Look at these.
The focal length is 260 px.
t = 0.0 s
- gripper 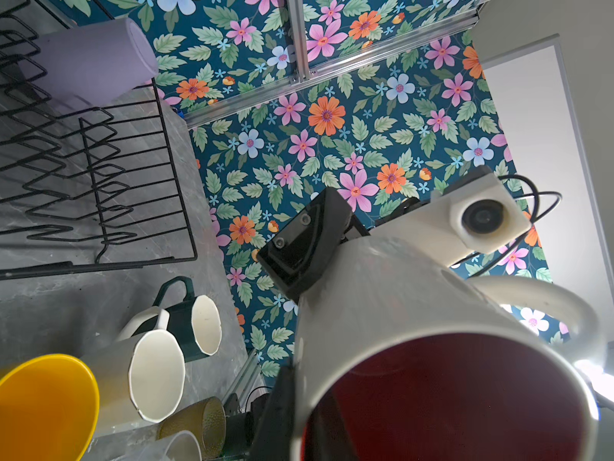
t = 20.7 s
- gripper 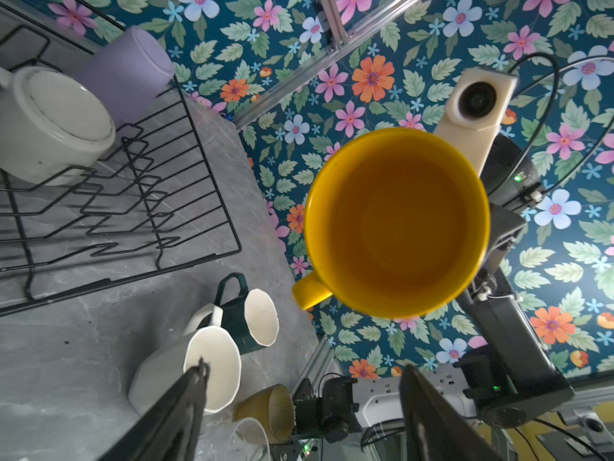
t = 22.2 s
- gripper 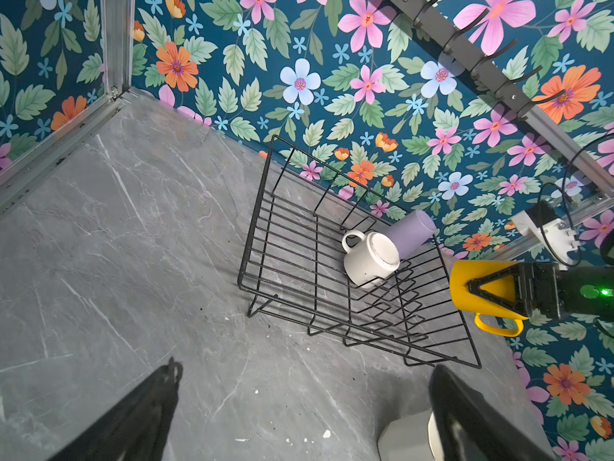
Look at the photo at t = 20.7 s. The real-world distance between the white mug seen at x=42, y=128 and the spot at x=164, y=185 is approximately 241 millimeters.
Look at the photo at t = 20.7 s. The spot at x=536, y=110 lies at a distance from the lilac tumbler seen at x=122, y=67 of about 847 millimeters.
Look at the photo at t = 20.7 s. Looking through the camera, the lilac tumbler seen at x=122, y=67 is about 314 millimeters away.
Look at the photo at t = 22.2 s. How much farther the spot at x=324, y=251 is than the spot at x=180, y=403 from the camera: 272 millimeters.
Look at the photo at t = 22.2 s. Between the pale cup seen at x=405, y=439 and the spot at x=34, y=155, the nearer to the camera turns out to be the pale cup seen at x=405, y=439.
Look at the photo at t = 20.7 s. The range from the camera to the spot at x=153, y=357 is 294 millimeters.
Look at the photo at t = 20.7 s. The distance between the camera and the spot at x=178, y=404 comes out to 72 millimeters.
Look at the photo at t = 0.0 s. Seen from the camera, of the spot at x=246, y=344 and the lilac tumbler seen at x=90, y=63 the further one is the spot at x=246, y=344.
